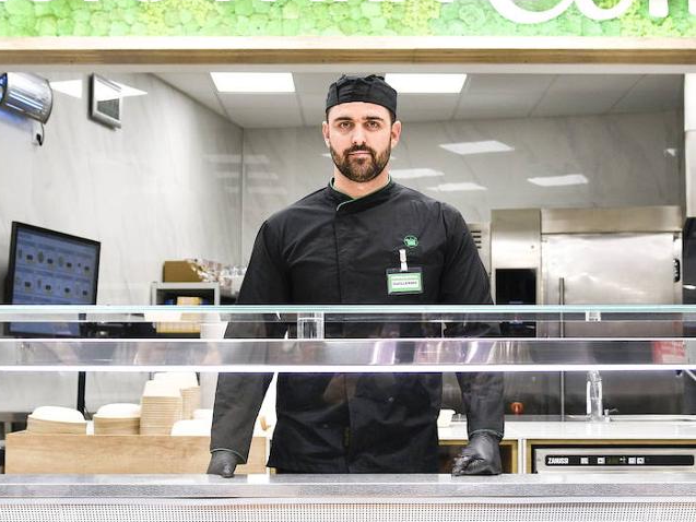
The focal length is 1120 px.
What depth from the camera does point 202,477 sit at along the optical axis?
82.1 inches

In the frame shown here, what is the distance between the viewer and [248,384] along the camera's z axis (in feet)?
7.29

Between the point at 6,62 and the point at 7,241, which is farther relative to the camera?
the point at 7,241

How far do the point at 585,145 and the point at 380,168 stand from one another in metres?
6.00

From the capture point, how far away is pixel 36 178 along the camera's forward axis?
6.10 meters

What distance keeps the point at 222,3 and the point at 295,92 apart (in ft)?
11.7

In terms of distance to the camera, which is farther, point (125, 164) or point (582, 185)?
point (582, 185)

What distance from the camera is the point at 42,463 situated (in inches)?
159

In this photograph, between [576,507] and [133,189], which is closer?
[576,507]

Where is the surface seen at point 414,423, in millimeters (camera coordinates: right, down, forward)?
(142, 343, 2372)

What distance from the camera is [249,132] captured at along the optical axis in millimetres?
8930

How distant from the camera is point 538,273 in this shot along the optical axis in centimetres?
768

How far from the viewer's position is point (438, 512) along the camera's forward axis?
196 centimetres

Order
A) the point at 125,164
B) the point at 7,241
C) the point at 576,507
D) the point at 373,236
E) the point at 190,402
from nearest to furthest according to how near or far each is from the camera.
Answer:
the point at 576,507, the point at 373,236, the point at 190,402, the point at 7,241, the point at 125,164

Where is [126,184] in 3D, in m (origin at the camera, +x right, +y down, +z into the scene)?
(-1.38, -0.48, 7.05)

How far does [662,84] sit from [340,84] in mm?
5226

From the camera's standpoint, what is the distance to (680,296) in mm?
7413

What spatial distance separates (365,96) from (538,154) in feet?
19.6

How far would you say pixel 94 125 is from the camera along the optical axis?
21.9ft

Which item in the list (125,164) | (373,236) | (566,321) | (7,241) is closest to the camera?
(566,321)

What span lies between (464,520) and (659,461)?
3239 mm

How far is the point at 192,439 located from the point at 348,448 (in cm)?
160

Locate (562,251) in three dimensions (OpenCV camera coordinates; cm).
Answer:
(148, -6, 763)
